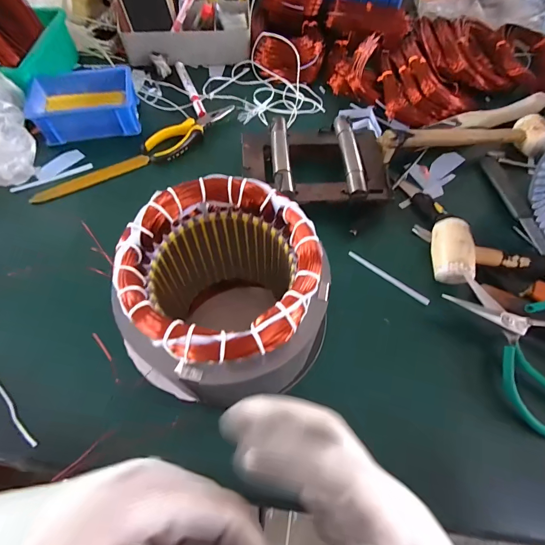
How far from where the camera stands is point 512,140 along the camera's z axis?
0.511 meters

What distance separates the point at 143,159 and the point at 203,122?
110 mm

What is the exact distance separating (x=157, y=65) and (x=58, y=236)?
0.336 m

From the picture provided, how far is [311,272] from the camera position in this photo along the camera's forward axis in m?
0.213

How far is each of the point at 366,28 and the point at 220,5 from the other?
0.867 ft

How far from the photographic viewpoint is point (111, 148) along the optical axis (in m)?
0.582

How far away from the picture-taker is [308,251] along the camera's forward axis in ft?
0.721

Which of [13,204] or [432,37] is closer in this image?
[13,204]

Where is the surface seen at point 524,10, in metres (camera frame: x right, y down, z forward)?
(0.544, -0.566, 0.727)

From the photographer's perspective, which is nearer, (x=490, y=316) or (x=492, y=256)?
(x=490, y=316)

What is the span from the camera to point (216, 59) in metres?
0.613

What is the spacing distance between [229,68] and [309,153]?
0.262 metres

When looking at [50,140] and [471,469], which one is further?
[50,140]

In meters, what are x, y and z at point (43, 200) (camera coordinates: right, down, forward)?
(-0.316, -0.099, 0.464)

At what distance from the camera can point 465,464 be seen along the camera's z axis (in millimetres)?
362

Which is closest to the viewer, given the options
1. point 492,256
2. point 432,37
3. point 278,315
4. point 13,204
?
point 278,315

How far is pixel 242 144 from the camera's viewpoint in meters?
0.482

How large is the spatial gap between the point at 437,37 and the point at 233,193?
61.4 cm

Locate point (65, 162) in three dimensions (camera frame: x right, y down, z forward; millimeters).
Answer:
(-307, -163, 498)

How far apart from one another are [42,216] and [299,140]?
38.7cm

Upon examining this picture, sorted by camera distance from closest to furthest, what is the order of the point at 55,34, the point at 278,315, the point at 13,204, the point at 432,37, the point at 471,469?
the point at 278,315, the point at 471,469, the point at 13,204, the point at 55,34, the point at 432,37

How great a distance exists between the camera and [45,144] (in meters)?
0.510

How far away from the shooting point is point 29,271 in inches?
18.10
